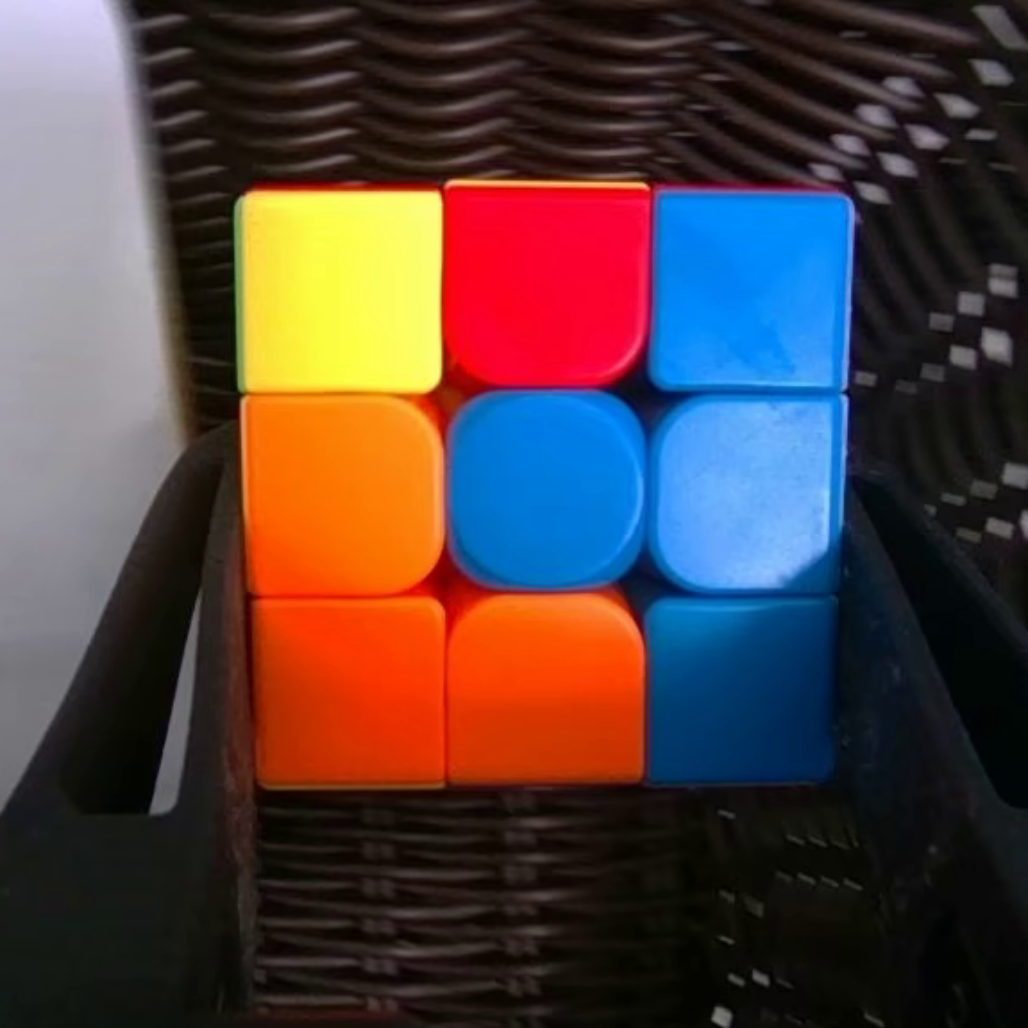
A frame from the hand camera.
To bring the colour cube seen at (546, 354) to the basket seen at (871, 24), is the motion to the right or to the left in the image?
right
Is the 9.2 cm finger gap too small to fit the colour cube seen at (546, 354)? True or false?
False.
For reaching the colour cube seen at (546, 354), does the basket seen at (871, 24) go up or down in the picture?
down
